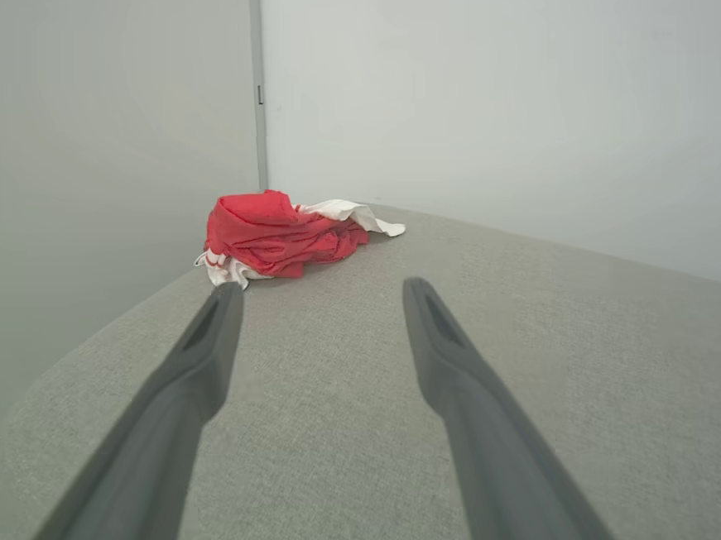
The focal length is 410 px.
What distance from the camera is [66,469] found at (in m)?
0.232

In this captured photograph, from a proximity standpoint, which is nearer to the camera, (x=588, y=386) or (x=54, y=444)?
(x=54, y=444)

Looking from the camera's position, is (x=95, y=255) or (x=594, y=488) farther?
(x=95, y=255)

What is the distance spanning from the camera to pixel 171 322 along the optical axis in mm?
339

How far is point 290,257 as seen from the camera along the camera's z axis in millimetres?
372

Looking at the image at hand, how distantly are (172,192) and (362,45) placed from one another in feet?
1.375

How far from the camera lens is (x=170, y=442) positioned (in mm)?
65

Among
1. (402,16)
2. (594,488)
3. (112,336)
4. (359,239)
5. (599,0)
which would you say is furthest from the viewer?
(402,16)

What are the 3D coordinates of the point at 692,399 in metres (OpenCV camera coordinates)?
(0.228, 0.089, 0.280)

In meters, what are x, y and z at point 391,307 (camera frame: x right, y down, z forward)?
(0.026, 0.032, 0.353)

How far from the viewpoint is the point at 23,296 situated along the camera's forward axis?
0.511 meters

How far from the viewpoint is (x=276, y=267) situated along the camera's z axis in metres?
0.366

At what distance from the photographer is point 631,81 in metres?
0.564

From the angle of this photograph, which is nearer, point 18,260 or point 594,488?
point 594,488

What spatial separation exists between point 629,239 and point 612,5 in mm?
339

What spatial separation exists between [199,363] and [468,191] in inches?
27.86

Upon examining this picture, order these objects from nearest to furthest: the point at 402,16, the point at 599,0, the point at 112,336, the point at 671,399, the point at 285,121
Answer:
the point at 671,399 < the point at 112,336 < the point at 599,0 < the point at 402,16 < the point at 285,121

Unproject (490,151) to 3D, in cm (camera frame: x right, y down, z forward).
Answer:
(21.8, -20.0, 68.5)

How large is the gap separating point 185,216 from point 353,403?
58.2 centimetres

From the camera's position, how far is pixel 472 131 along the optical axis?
683mm

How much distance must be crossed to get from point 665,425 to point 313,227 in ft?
0.989

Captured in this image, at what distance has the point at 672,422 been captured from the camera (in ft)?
0.862

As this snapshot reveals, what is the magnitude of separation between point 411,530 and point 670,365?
23.7 cm
